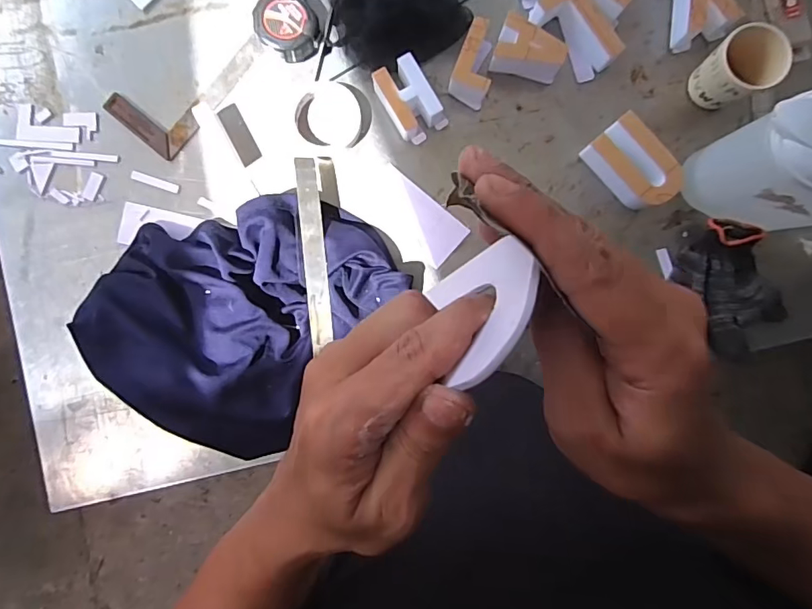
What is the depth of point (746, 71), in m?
0.57
